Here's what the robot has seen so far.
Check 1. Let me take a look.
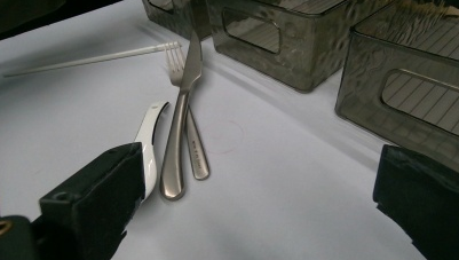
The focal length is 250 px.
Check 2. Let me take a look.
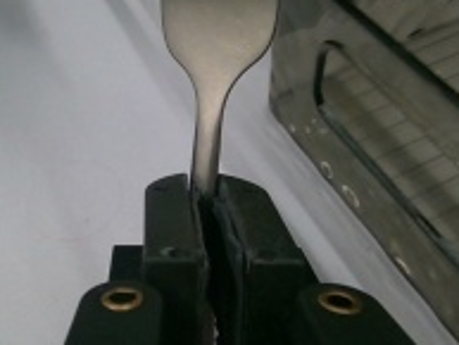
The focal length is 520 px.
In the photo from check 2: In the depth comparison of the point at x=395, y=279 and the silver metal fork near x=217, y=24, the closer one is the silver metal fork near x=217, y=24.
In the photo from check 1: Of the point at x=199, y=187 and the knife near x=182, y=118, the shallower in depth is the point at x=199, y=187.
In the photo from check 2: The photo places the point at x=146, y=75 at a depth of 0.242 m.
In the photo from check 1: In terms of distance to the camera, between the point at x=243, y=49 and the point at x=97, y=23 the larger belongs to the point at x=97, y=23.
